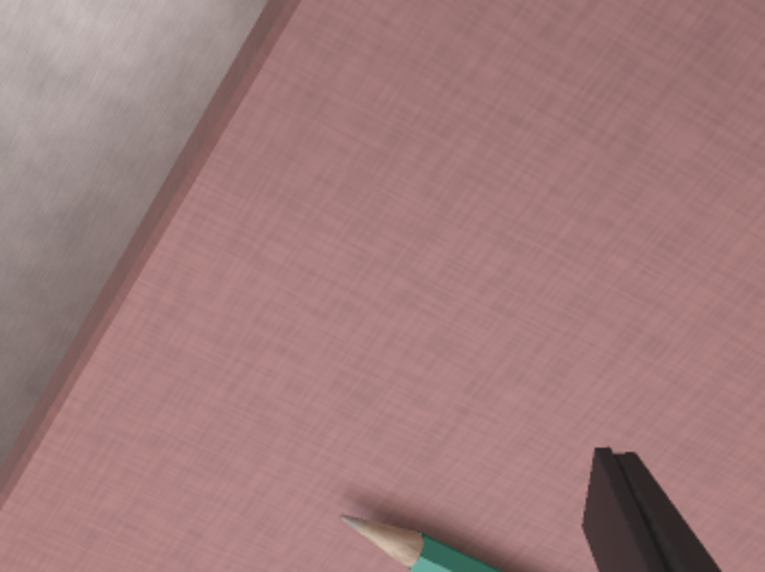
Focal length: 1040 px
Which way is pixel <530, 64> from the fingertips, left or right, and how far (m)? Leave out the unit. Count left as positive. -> -0.055
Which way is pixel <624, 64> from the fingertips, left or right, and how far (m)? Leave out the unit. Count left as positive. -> -0.074
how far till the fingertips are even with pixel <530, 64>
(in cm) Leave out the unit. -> 8.2
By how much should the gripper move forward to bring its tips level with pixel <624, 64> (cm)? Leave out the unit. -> 8.2
